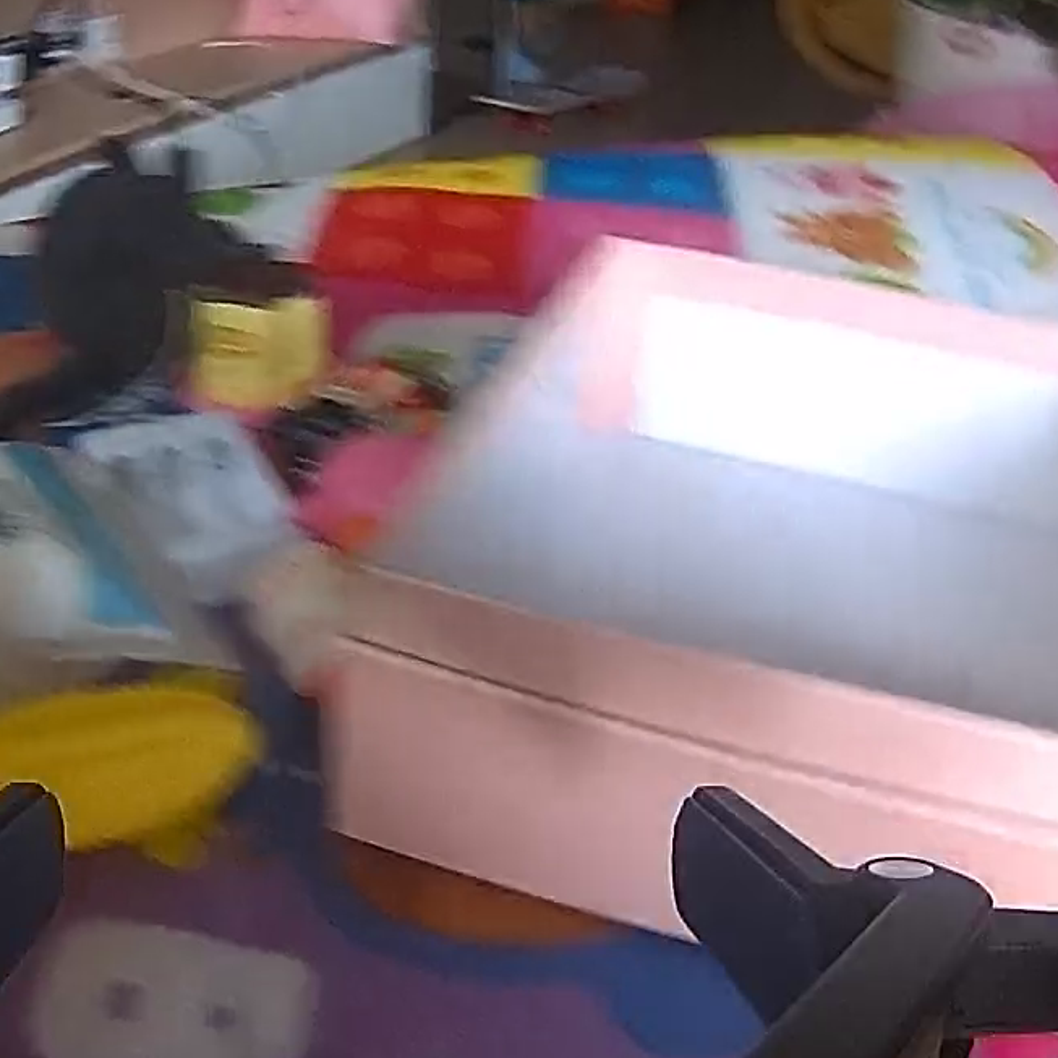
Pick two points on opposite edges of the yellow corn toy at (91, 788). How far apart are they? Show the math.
Real span ≈ 3.4 cm
Edges: (81, 853), (107, 685)
Span in the image = √((107 − 81)² + (853 − 685)²) = 170 px
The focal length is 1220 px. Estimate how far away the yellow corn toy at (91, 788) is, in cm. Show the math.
Depth = focal length × real span / span in the image = 1220 × 3.4 / 170 = 24.4 cm
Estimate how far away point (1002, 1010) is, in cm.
8.3
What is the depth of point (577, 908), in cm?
22.3
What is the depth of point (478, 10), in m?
2.484
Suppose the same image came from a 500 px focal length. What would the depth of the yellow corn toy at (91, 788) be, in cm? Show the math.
Depth = focal length × real span / span in the image = 500 × 3.4 / 170 = 10.0 cm
